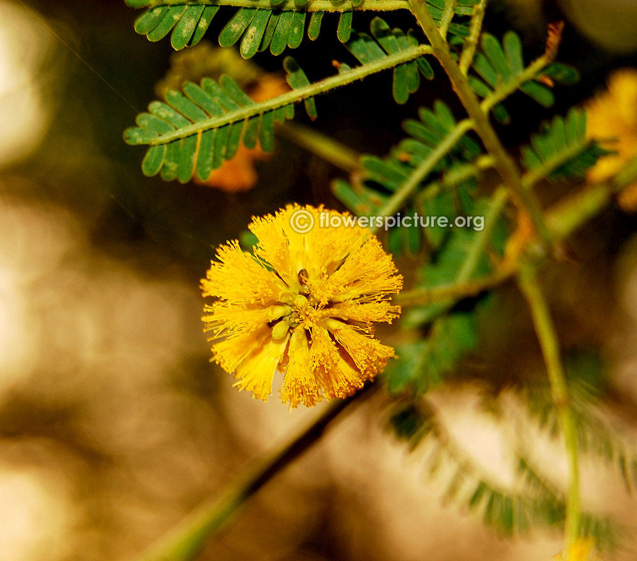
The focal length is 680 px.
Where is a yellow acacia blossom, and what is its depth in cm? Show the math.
Position in the image: (300, 306)
Edge pixels: (236, 384), (367, 231)
Apparent size = √((367 - 236)² + (384 - 231)²) = 201 px
Physical size ≈ 1.2 cm
Depth = focal length × physical size / apparent size = 680 × 1.2 / 201 = 4.1 cm
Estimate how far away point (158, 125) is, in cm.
4.1
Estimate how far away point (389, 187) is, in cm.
5.0
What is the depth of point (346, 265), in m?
0.040
